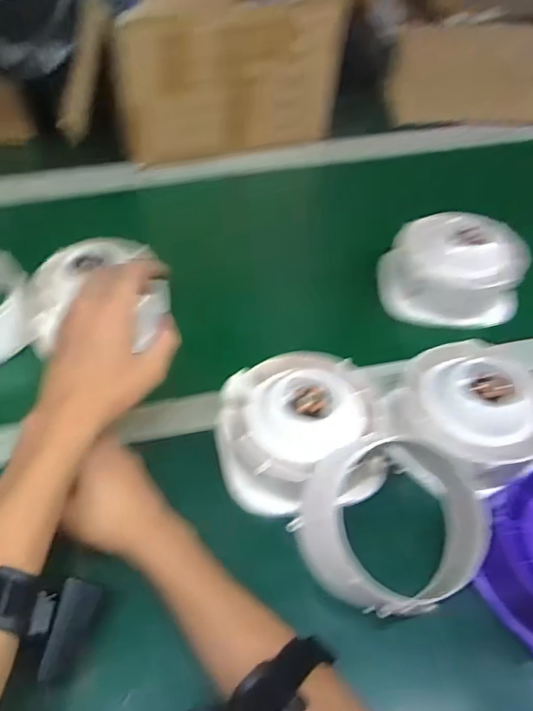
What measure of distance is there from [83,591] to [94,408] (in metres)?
0.13

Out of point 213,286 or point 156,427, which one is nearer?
point 156,427

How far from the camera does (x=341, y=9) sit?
72.2 cm

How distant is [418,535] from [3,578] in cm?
32.4

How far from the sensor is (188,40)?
2.250 feet

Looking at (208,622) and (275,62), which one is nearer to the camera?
(208,622)

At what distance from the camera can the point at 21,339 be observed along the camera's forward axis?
1.646 feet

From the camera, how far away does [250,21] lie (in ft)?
2.23

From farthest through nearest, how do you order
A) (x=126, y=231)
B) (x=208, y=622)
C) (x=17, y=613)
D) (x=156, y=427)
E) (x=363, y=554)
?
1. (x=126, y=231)
2. (x=156, y=427)
3. (x=363, y=554)
4. (x=208, y=622)
5. (x=17, y=613)

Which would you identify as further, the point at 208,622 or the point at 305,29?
the point at 305,29

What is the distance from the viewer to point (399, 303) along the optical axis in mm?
588

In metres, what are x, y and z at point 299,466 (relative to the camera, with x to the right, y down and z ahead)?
(0.025, 0.092, 0.377)

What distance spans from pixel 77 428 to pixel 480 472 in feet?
1.00

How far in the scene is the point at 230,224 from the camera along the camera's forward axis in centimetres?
81.2

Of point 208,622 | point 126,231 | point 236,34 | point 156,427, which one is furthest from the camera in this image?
point 126,231

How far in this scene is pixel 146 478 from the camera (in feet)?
1.24

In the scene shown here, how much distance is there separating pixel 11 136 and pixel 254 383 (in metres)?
0.59

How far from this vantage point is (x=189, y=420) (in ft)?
1.55

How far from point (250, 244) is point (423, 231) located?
11.70 inches

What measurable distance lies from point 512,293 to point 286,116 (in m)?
0.42

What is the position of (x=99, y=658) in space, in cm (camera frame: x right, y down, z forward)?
(-12.0, 21.8, 30.0)

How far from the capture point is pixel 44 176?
2.719ft

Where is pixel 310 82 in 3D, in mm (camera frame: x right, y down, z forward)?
(52, -352, 777)
